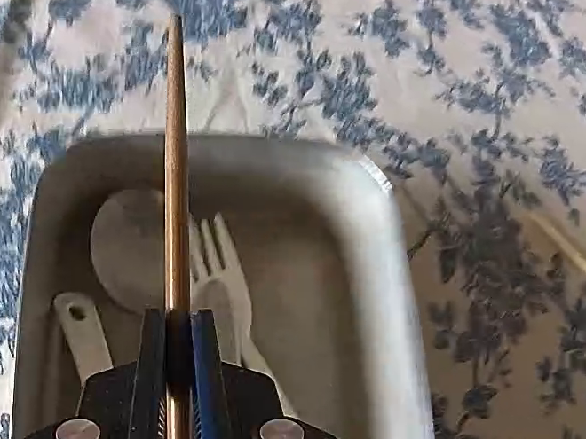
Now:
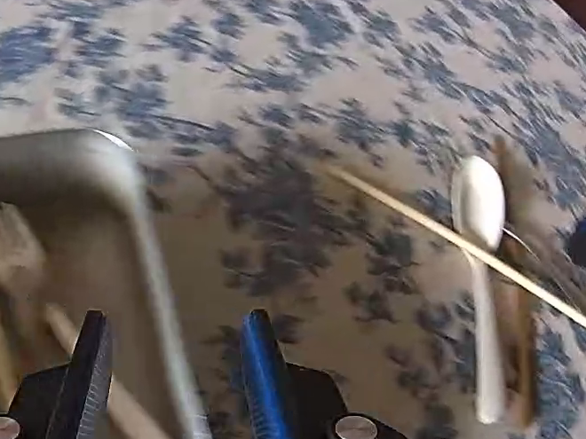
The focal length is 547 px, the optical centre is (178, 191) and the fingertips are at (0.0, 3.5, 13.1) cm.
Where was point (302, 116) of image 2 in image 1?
[508, 148]
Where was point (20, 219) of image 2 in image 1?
[224, 234]
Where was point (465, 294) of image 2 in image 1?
out of view
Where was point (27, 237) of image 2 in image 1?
[230, 256]
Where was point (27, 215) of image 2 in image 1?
[231, 229]
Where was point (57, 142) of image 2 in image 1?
[293, 152]
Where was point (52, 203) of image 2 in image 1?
[257, 214]
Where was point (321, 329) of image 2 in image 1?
[511, 405]
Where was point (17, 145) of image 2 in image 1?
[244, 146]
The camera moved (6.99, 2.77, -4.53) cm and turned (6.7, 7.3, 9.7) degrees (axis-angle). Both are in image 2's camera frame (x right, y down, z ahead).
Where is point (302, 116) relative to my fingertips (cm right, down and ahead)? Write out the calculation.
In image 1: (508, 148)
Lens distortion: too large to triangulate
Depth ~ 33.7 cm
Right of the camera ~ 7.8 cm
Down from the camera ~ -4.7 cm
Offset = (right, down, depth) - fingertips = (7.8, -4.7, 33.7) - (0.0, 3.5, 13.1) = (7.8, -8.2, 20.6) cm
Between the fingers? no
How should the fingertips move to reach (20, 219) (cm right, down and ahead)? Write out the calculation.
In image 1: (224, 234)
Lens distortion: small
Corrected for the turn = (224, 234) rotated by (-6.7, -7.3, -9.7) degrees = (167, 296)
Shift in x = 167 - 20 = 147 px
Pixels from centre = 167 - 178 = -11 px
Depth = (focal length * move right - pixels from centre * move ahead) / shift = (547 * 6.99 - (-11) * (-4.53)) / 147 = (3823.53 - 49.83) / 147 = 3773.7 / 147 = 25.7 cm
Right of the camera ~ -7.6 cm
Down from the camera ~ 1.4 cm
Offset = (right, down, depth) - fingertips = (-7.6, 1.4, 25.7) - (0.0, 3.5, 13.1) = (-7.6, -2.1, 12.6) cm
Between the fingers? no
